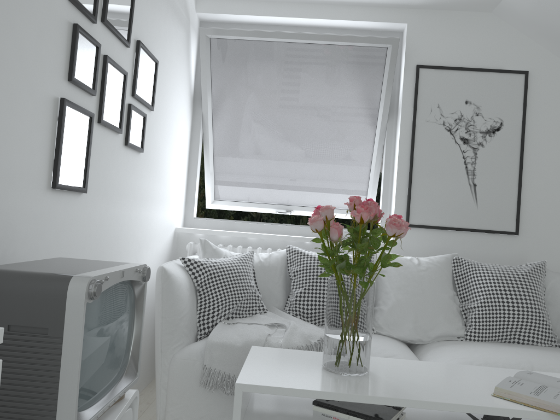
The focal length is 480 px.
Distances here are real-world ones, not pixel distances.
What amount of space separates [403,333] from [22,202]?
191 cm

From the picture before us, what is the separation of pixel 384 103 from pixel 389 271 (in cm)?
121

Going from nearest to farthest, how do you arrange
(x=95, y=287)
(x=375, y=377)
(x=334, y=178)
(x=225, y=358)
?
1. (x=95, y=287)
2. (x=375, y=377)
3. (x=225, y=358)
4. (x=334, y=178)

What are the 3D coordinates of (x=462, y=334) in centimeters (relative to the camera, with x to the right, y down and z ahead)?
(96, 65, 255)

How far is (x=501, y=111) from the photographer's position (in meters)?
3.16

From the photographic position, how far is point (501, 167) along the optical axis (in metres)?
3.15

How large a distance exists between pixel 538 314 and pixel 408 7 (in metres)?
2.07

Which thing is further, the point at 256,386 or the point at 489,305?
the point at 489,305

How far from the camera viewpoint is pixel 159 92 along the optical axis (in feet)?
8.72

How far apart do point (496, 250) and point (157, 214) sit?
7.06ft

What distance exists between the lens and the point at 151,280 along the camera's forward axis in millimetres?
2756

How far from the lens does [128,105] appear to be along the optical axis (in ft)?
7.30

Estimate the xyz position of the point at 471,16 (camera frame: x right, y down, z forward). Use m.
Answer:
(1.26, -1.28, 3.20)

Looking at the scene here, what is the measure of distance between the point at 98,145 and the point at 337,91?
1.84 metres

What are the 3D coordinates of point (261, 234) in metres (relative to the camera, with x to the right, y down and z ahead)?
(-0.12, 0.16, 3.16)

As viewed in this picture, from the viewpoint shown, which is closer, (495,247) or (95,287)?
(95,287)

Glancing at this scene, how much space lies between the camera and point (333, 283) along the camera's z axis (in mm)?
1633

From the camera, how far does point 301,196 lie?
370 cm

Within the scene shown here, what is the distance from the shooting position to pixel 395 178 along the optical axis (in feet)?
10.6

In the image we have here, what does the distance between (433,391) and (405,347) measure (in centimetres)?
96

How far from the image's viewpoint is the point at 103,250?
207cm

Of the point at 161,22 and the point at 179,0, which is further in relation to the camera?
the point at 179,0

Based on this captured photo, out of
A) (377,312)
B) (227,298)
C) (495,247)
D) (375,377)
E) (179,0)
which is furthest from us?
(495,247)
